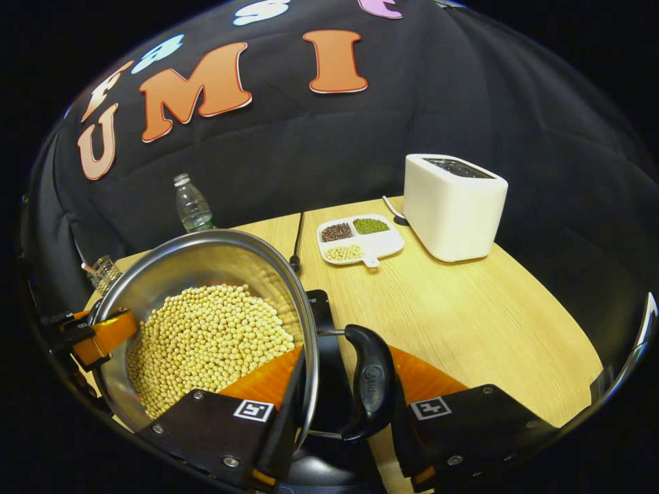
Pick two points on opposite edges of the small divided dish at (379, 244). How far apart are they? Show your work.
True size ≈ 14.9 cm
Edges: (319, 248), (401, 235)
Apparent size = √((401 − 319)² + (248 − 235)²) = 83 px
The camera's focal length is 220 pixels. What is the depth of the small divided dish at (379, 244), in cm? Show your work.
Distance from the camera = focal length × true size / apparent size = 220 × 14.9 / 83 = 39.5 cm
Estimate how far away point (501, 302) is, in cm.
23.1
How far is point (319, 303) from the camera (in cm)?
23.6
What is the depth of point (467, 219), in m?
0.262
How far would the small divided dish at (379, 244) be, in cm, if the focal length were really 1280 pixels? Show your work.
Distance from the camera = focal length × true size / apparent size = 1280 × 14.9 / 83 = 229.8 cm
